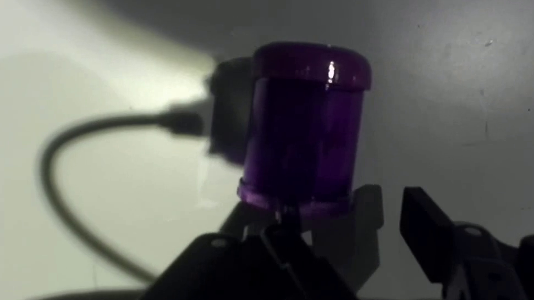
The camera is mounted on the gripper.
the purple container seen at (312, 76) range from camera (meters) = 0.133
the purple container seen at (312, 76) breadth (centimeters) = 3.9
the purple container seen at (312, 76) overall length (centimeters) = 5.5
